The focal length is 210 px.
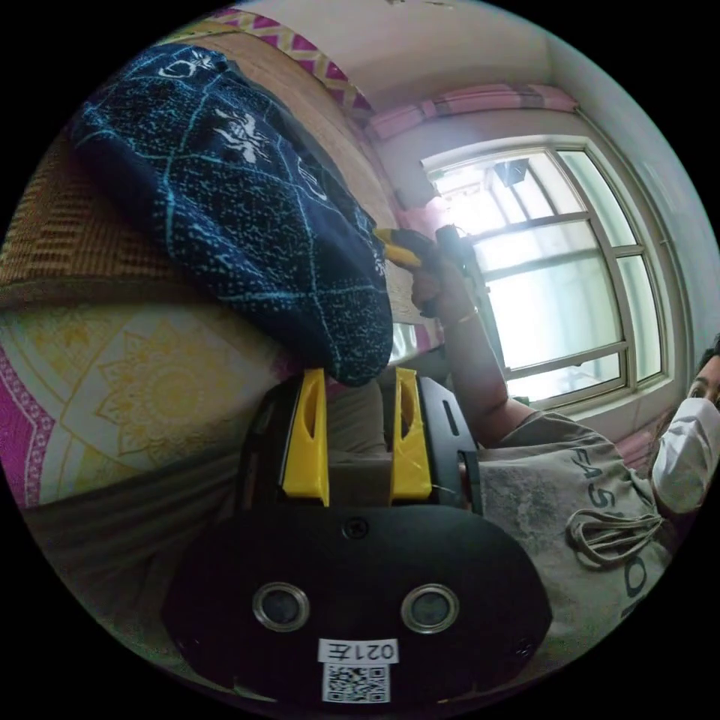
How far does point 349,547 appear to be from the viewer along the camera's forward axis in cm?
4.2

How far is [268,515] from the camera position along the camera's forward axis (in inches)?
1.89

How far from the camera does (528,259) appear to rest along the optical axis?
1365mm

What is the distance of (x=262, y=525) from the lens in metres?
0.045

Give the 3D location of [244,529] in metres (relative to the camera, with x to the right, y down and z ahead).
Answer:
(-0.034, 0.046, 0.043)

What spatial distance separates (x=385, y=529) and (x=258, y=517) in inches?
1.42

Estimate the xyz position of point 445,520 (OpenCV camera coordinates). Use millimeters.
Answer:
(22, 43, 47)

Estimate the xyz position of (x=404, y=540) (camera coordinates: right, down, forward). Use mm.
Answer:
(10, 45, 43)

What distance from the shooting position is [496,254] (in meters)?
1.477

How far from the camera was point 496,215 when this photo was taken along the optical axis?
1.417m

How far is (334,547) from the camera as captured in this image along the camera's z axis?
0.041 m

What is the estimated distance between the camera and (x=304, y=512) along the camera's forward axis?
4.9 centimetres

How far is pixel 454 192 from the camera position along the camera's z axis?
59.88 inches
